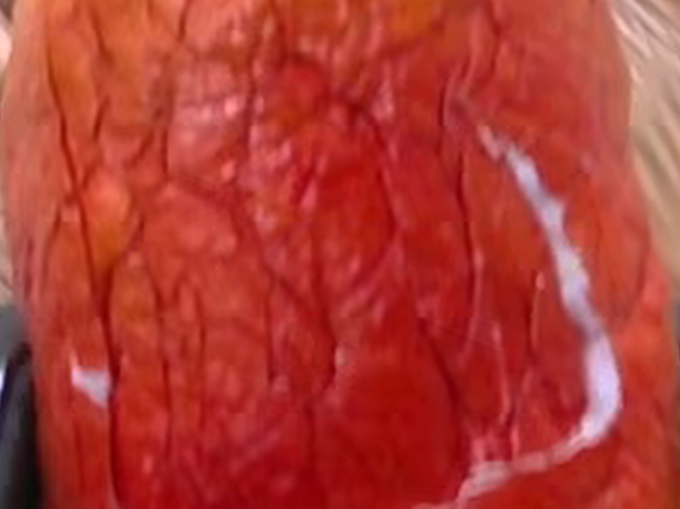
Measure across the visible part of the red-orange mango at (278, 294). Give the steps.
True size ≈ 3.8 cm
Edges: (20, 301), (669, 284)
Size in the image = sqrt((669 - 20)^2 + (301 - 284)^2) = 649 px
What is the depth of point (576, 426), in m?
0.062
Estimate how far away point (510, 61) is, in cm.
6.7
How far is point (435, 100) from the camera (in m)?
0.065
